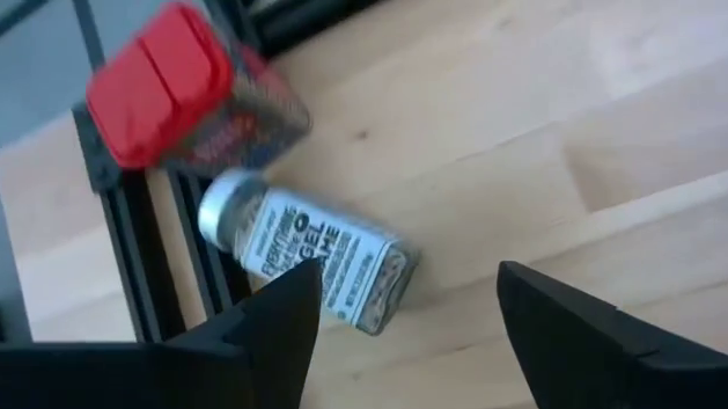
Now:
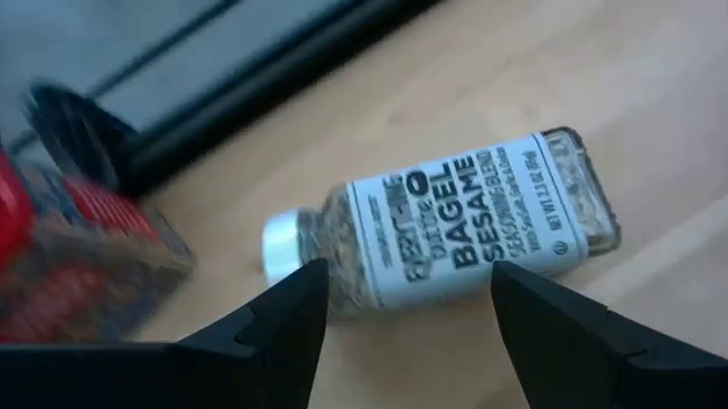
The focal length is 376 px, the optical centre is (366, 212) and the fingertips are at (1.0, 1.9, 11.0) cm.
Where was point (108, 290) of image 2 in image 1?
[255, 134]
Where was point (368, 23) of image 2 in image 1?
out of view
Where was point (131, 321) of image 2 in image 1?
[263, 159]
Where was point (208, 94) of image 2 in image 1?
out of view
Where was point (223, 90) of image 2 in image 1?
out of view
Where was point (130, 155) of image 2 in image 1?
[264, 21]
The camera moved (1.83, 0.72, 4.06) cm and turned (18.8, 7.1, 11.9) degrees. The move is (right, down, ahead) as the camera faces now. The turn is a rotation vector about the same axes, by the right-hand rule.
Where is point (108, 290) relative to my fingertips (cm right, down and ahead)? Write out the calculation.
Match in image 1: (255, 134)
Lens distortion: small
Corrected for the turn = (255, 134) rotated by (-18.8, -7.1, -11.9) degrees = (201, 288)
Shift in x = 201 - 108 = 93 px
Pixels from centre = 201 - 366 = -165 px
Depth = (focal length · move right - pixels from centre · move ahead) / shift = (376 · 1.83 - (-165) · 4.06) / 93 = (688.08 - (-669.9)) / 93 = 1357.98 / 93 = 14.6 cm
Right of the camera ≈ -10.2 cm
Down from the camera ≈ 3.1 cm
From the fingertips = (right, down, depth) - fingertips = (-10.2, 3.1, 14.6) - (1.0, 1.9, 11.0) = (-11.2, 1.2, 3.6) cm
Between the fingers? no
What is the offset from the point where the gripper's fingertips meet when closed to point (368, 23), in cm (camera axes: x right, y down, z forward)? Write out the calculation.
Match in image 1: out of view, so can't triangulate
Depth ≈ 18.1 cm
Right of the camera = (x - centre x) · depth / focal length = (368 - 366) · 18.1 / 376 = 0.1 cm
Down from the camera = (y - centre y) · depth / focal length = (23 - 212) · 18.1 / 376 = -9.1 cm
From the fingertips = (right, down, depth) - fingertips = (0.1, -9.1, 18.1) - (1.0, 1.9, 11.0) = (-0.9, -11.0, 7.1) cm
Between the fingers? no
